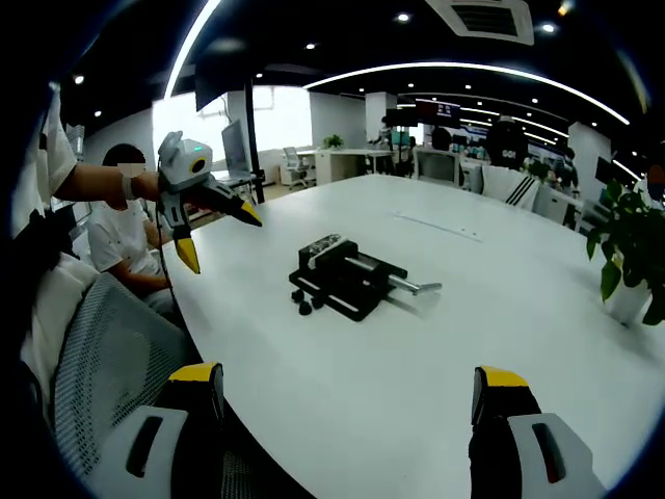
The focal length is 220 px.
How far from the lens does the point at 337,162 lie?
3.89 meters

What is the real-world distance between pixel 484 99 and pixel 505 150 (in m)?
4.31

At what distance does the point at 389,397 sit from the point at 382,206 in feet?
1.95

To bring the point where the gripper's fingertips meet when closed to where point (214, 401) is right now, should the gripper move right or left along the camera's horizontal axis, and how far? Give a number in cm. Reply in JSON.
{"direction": "left", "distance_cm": 5.6}

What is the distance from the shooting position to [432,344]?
0.24m

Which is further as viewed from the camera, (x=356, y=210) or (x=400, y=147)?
(x=400, y=147)

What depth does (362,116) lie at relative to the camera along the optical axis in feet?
18.70

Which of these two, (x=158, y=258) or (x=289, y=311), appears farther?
(x=158, y=258)

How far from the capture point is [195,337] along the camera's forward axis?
0.25 meters

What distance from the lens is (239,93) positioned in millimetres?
3190

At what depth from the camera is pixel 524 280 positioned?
324mm

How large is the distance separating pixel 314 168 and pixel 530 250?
15.374 ft

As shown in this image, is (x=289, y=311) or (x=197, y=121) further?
(x=197, y=121)

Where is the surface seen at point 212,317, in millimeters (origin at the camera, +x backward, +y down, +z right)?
(-282, 82, -195)

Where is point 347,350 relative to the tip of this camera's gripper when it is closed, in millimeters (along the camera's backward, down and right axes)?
(-114, 40, 3)

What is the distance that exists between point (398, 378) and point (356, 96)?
708.4 cm

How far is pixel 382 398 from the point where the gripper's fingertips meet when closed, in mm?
100

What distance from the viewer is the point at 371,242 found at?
46.5cm

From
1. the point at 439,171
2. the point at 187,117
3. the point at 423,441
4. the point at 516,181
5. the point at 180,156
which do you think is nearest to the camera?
the point at 423,441

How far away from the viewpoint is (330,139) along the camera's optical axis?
4.19m

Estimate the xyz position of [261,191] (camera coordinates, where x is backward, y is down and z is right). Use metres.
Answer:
(-0.968, -0.342, -0.387)

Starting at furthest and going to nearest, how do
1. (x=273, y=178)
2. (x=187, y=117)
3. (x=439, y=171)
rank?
1. (x=273, y=178)
2. (x=187, y=117)
3. (x=439, y=171)

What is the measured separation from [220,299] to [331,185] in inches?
31.18

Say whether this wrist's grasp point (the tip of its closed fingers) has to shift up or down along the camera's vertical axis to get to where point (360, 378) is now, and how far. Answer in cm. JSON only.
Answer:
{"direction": "down", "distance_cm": 6.0}

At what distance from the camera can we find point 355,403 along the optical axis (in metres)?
0.18

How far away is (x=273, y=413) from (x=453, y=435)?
17.5 centimetres

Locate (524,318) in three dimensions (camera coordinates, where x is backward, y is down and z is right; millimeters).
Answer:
(-245, 86, 282)
